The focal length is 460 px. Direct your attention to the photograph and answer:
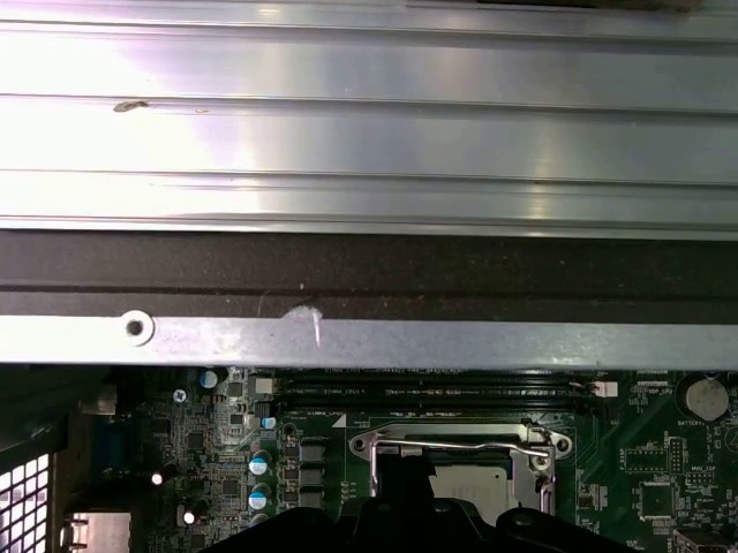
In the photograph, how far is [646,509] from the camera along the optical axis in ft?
0.691

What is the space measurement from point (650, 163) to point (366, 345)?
25.4 cm

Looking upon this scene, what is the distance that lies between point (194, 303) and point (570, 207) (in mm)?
240

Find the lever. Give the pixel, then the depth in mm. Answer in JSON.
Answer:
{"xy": [461, 445], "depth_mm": 206}

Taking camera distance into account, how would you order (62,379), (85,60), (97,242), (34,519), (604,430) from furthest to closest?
(85,60) > (604,430) > (34,519) > (62,379) > (97,242)

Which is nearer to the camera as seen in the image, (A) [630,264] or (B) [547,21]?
(A) [630,264]

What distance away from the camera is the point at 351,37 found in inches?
9.60

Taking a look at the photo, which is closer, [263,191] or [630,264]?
[630,264]

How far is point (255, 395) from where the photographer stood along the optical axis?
0.671 feet

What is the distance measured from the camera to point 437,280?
63 millimetres

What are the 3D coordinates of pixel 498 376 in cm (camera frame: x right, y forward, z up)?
(6.0, 21.0, -4.3)

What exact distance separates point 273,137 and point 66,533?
0.660ft

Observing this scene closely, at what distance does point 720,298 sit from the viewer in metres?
0.065

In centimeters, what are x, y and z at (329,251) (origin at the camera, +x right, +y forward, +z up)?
(-0.5, 6.2, 0.4)

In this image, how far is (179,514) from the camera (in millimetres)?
202

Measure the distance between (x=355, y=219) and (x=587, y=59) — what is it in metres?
0.153

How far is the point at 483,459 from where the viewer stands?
0.672 feet

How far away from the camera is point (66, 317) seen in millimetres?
62
